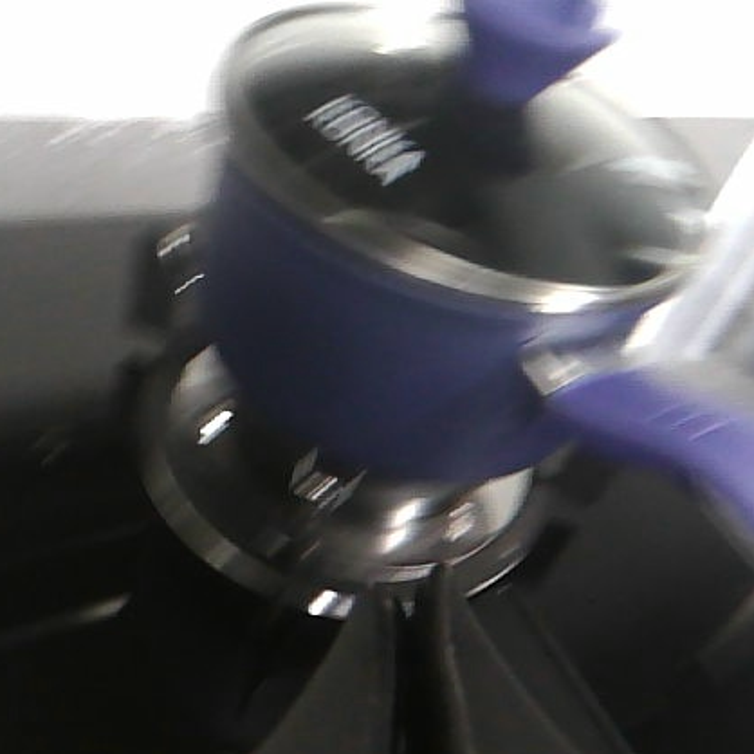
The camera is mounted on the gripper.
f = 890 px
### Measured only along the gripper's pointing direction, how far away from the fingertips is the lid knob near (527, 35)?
167 mm

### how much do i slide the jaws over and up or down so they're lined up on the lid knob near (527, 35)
right by 34 mm, up by 79 mm

